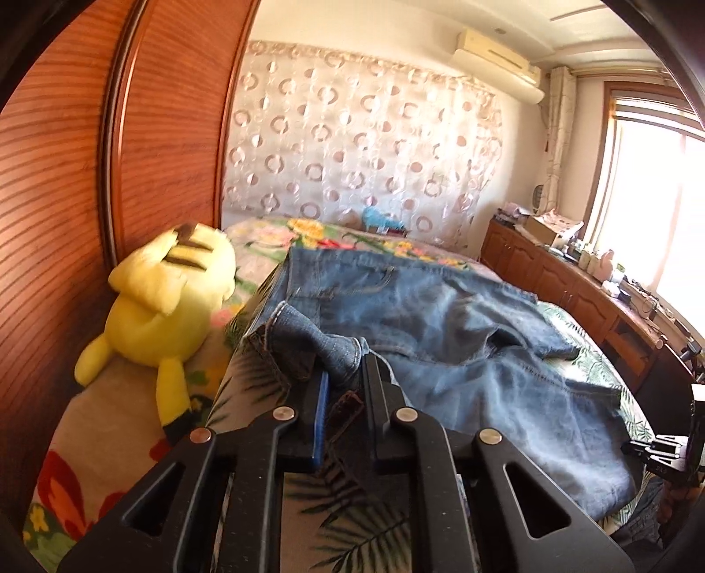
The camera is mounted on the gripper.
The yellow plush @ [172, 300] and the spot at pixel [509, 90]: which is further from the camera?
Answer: spot at pixel [509, 90]
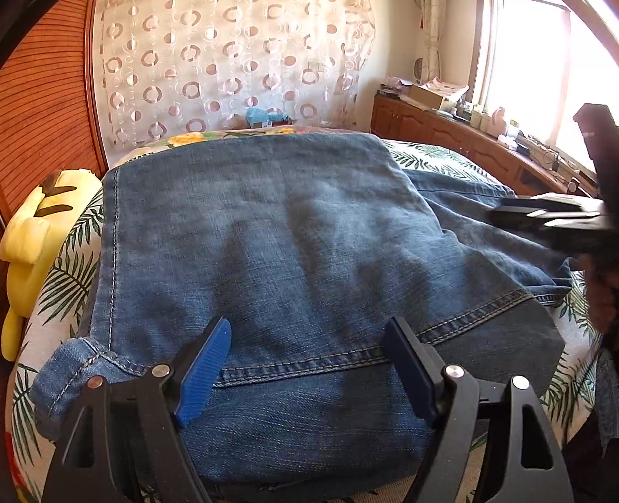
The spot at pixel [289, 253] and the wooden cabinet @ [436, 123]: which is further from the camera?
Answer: wooden cabinet @ [436, 123]
